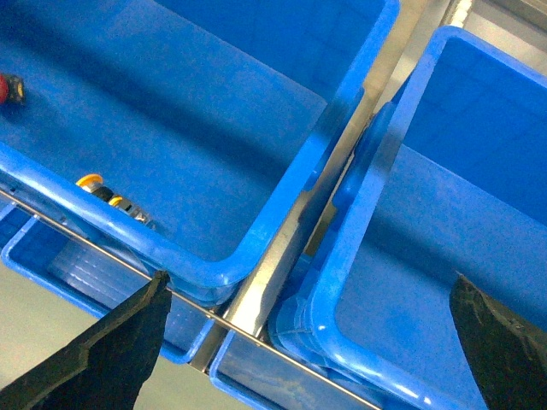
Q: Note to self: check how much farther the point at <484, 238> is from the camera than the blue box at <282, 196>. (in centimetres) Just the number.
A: 23.7
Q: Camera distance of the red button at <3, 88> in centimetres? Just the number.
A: 35.9
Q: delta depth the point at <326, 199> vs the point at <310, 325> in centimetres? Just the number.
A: 19.3
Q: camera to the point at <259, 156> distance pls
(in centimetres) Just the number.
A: 40.9
